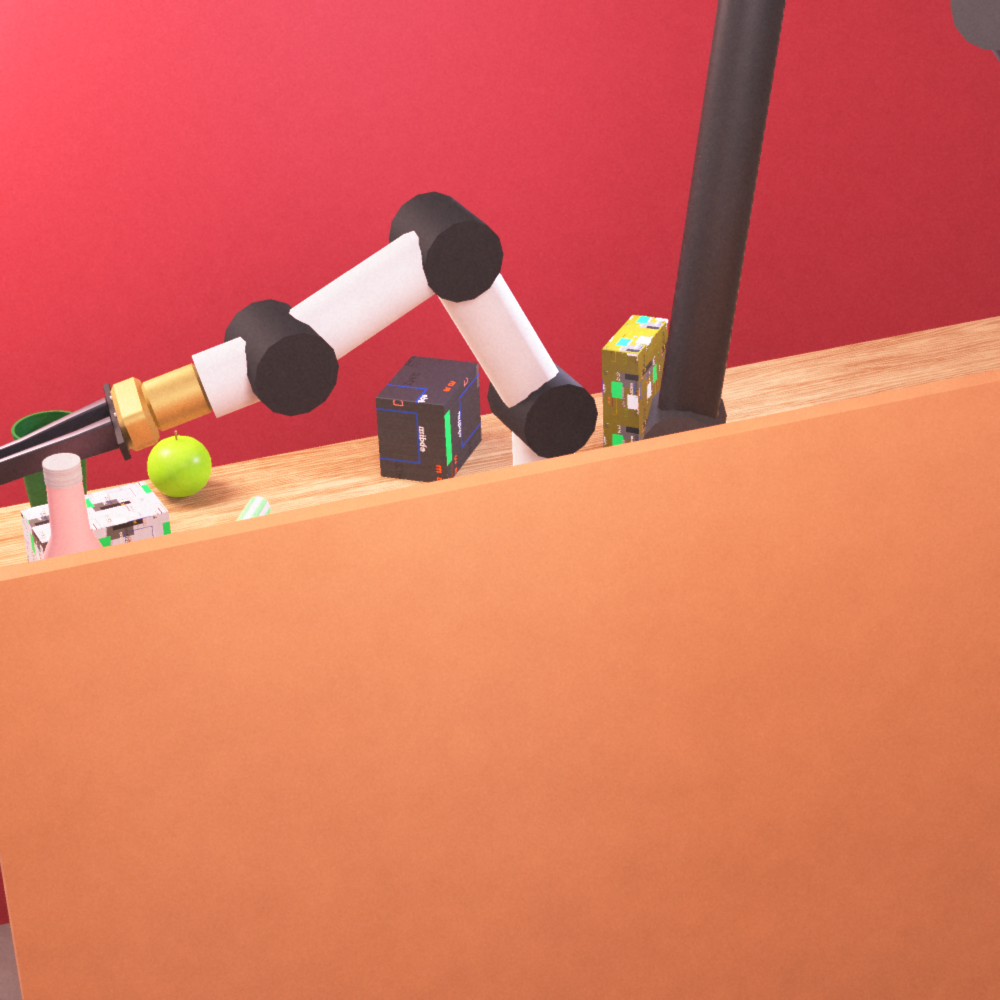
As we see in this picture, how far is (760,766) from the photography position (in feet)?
6.983

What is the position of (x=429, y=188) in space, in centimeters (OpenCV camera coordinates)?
(-8.5, -37.4, 296.3)

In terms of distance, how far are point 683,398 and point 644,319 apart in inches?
11.61

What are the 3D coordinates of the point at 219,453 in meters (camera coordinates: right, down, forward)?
(-0.343, -0.057, 3.019)

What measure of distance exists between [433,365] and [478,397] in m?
0.060

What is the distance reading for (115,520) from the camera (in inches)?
93.33

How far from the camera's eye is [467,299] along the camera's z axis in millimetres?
2187

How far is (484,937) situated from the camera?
2.105m

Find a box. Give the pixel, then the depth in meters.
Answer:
(429, 419), 2.527 meters

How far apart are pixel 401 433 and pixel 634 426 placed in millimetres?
259

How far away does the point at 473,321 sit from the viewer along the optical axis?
7.286 ft

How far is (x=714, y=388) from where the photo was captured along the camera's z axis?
2190 millimetres

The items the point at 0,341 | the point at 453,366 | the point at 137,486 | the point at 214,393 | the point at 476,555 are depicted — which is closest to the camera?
the point at 476,555

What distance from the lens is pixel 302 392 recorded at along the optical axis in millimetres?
2102

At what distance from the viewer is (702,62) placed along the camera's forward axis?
301.6 cm

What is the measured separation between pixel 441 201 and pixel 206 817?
0.600 metres

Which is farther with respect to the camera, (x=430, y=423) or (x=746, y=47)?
(x=430, y=423)
